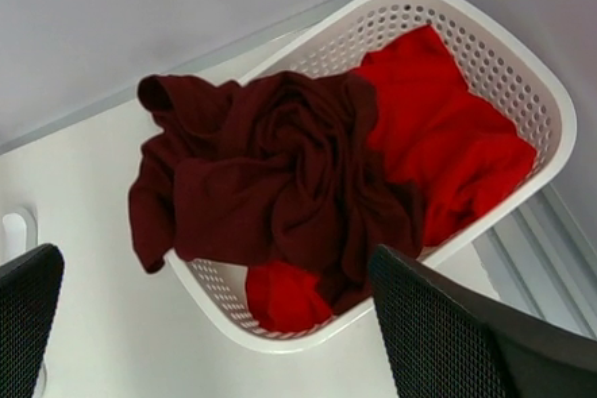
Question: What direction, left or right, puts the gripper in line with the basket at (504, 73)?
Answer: For the basket at (504, 73), it's right.

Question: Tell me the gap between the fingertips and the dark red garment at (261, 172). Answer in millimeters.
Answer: The dark red garment at (261, 172) is 290 mm away.

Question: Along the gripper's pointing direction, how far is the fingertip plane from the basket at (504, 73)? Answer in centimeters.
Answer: 29.7 cm more.

